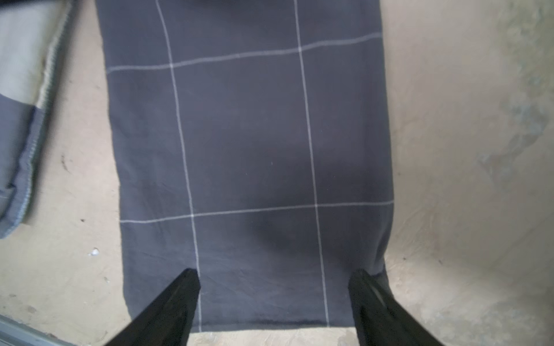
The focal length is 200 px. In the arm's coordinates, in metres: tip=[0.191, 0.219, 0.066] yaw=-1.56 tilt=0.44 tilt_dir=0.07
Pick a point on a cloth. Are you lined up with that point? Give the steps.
Cloth: at (249, 118)
Spot straight below the gripper: (276, 239)
Error right in the image ≈ -0.020 m
Error up in the image ≈ 0.084 m
Image right, in the arm's axes = (cos(yaw), sin(yaw)) = (cos(-1.56), sin(-1.56)) = (0.011, -1.000)
Image up, in the arm's axes = (-sin(yaw), cos(yaw)) = (1.000, 0.011)
Move = error right · image right + error up · image up = -0.020 · (0.011, -1.000) + 0.084 · (1.000, 0.011) = (0.084, 0.021) m
Goal = tip + move = (0.191, 0.219) + (0.084, 0.021) = (0.275, 0.240) m
Length of the move = √(0.084² + 0.021²) = 0.087 m
Lined up (within 0.02 m)? 0.087 ≥ 0.02, so no
